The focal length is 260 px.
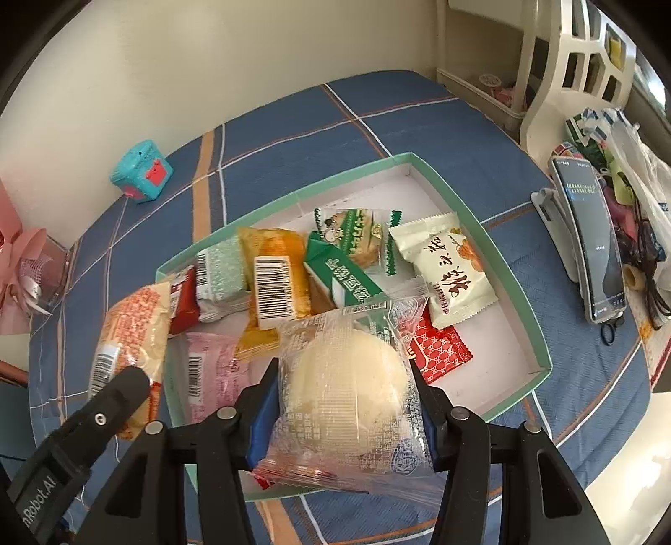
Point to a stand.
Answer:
(561,234)

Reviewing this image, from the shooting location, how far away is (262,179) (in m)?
0.271

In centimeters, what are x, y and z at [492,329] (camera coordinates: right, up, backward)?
(11.8, -2.7, -17.4)

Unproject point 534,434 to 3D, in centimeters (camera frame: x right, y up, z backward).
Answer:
(6.3, -4.5, -5.6)

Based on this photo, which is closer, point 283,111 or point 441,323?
point 441,323

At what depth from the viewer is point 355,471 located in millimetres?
75

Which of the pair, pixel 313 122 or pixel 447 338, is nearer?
pixel 447 338

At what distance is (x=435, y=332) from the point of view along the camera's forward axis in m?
0.174

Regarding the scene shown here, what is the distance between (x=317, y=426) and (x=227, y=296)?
0.149m

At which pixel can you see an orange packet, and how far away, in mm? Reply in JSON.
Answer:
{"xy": [274, 272], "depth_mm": 165}

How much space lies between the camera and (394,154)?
0.254m

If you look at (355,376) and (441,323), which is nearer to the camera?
(355,376)

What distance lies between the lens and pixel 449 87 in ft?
1.138

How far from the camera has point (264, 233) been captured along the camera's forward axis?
0.587 ft

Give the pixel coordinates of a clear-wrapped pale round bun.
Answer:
(349,385)

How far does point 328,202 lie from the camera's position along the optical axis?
9.28 inches

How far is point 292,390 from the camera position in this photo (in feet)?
0.296

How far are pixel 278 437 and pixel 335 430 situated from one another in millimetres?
22

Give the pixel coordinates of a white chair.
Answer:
(575, 71)

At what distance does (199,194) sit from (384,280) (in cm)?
26.4

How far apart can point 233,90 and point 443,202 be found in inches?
15.81
